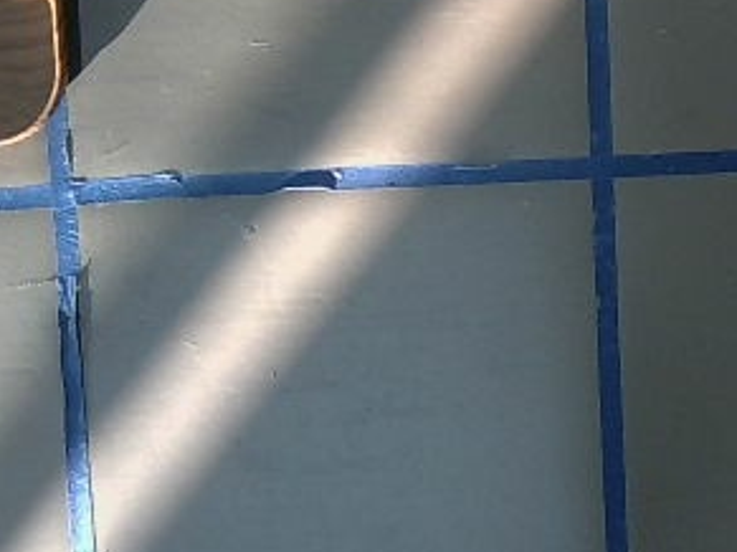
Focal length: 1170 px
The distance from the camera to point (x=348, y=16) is five hundred twenty-one millimetres.
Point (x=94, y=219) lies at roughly five hundred forty-six millimetres from the camera.
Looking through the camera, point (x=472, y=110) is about five hundred eighteen millimetres away.
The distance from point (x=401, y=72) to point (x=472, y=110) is thirty-six millimetres.
